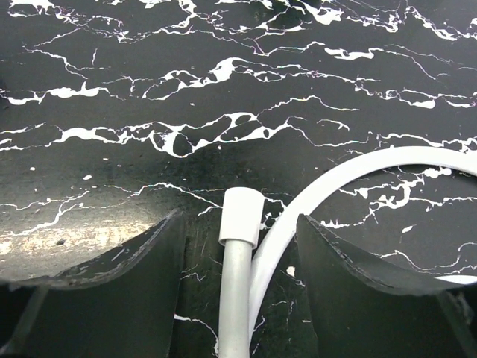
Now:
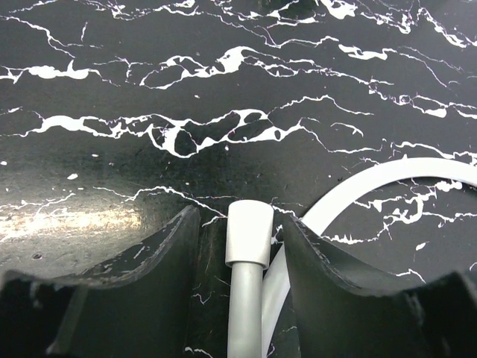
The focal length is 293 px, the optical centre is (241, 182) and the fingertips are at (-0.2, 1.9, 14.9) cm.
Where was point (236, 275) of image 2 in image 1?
[228, 252]
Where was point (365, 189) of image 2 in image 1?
[348, 178]
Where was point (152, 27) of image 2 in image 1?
[152, 48]
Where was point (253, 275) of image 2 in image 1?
[242, 252]
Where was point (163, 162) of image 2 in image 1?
[163, 162]
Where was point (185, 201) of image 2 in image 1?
[183, 194]
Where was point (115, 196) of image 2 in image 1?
[123, 192]
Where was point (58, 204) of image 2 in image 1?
[76, 200]
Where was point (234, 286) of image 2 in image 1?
[224, 263]
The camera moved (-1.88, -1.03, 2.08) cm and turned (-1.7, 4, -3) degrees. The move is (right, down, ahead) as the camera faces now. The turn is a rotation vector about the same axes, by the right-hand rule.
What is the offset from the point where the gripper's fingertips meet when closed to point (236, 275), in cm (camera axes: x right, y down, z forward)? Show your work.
Match in image 1: (228, 252)
Lens distortion: small
Without the rotation = (228, 252) rotated by (1.7, -4, 3) degrees = (204, 242)
Parallax in y = 242 - 275 = -33 px
Pixels from centre = 242 - 182 = 60 px
Depth = (focal length * move down - pixels from centre * move ahead) / parallax = (293 * (-1.03) - 60 * 2.08) / (-33) = (-301.79 - 124.8) / (-33) = -426.59 / (-33) = 12.9 cm
Right of the camera = (x - centre x) * depth / focal length = (236 - 241) * 12.9 / 293 = -0.2 cm
Down from the camera = (y - centre y) * depth / focal length = (275 - 182) * 12.9 / 293 = 4.1 cm
From the fingertips = (right, down, depth) - fingertips = (-0.2, 4.1, 12.9) - (-0.2, 1.9, 14.9) = (0.0, 2.2, -2.0) cm
Would closing now pinch that exact spot? maybe
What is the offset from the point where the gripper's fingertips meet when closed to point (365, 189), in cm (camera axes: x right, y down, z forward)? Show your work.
Match in image 1: (348, 178)
Lens distortion: small
Without the rotation = (348, 178) rotated by (1.7, -4, 3) degrees = (326, 174)
Parallax in x = 326 - 365 = -39 px
Pixels from centre = 326 - 241 = 85 px
Depth = (focal length * move right - pixels from centre * move ahead) / parallax = (293 * (-1.88) - 85 * 2.08) / (-39) = (-550.84 - 176.8) / (-39) = -727.64 / (-39) = 18.7 cm
Right of the camera = (x - centre x) * depth / focal length = (365 - 241) * 18.7 / 293 = 7.9 cm
Down from the camera = (y - centre y) * depth / focal length = (189 - 182) * 18.7 / 293 = 0.4 cm
From the fingertips = (right, down, depth) - fingertips = (7.9, 0.4, 18.7) - (-0.2, 1.9, 14.9) = (8.1, -1.5, 3.8) cm
Would closing now pinch that exact spot? no
